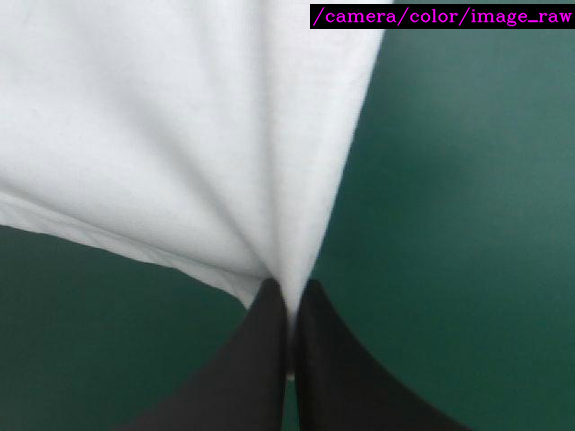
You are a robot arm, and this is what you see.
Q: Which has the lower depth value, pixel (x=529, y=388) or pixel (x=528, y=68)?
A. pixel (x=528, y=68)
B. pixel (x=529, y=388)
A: A.
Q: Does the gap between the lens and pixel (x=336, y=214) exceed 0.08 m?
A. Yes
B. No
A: A.
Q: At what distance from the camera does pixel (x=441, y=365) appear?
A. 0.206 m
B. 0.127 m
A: A.
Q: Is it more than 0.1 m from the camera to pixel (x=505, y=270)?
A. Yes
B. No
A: A.
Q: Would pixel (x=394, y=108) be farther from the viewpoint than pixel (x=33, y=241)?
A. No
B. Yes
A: A.
